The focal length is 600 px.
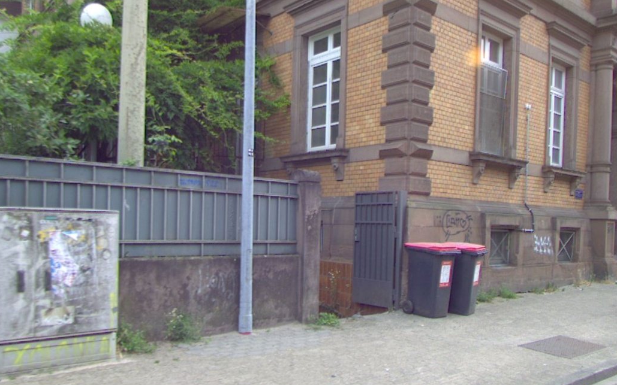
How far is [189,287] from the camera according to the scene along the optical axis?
6.48 meters

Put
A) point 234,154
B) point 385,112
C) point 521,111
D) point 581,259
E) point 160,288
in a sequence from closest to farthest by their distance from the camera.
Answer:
1. point 160,288
2. point 385,112
3. point 234,154
4. point 521,111
5. point 581,259

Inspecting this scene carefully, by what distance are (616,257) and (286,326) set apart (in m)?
10.5

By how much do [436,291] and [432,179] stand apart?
2050 millimetres

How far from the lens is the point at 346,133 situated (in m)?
11.1

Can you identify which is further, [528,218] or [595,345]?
[528,218]

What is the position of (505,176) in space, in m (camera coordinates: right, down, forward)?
(3.83, -0.27, 12.18)

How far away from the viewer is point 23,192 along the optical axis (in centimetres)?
534

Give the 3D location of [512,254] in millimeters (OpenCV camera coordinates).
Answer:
(3972, 1200, 12088)

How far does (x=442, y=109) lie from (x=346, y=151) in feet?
5.74

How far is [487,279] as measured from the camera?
1105cm

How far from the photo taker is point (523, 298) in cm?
1108

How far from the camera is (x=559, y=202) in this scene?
1390 centimetres

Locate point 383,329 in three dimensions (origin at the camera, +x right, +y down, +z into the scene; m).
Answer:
(0.95, 1.69, 7.64)

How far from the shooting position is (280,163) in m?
12.6

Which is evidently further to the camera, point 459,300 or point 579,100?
point 579,100

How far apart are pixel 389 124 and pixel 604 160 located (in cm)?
736

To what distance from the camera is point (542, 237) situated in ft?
41.3

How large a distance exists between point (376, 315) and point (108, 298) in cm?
442

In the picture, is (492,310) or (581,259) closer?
(492,310)

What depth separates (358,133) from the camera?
10830mm

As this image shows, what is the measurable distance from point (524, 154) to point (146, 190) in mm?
9110

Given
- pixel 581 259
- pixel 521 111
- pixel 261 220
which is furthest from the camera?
pixel 581 259
